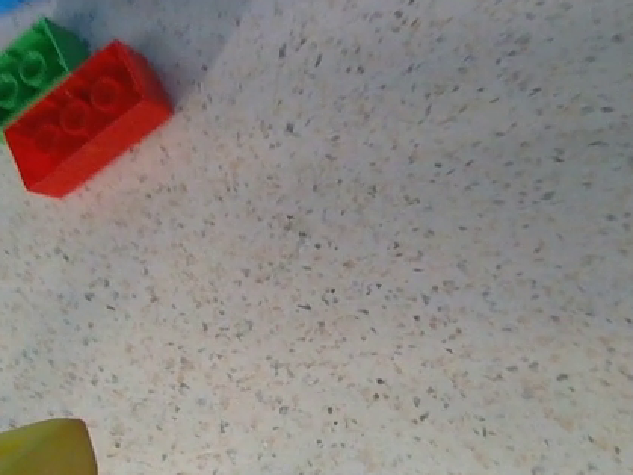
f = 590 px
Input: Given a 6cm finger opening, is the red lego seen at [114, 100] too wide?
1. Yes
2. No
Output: 2.
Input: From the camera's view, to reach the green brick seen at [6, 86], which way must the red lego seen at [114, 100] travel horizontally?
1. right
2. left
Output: 2.
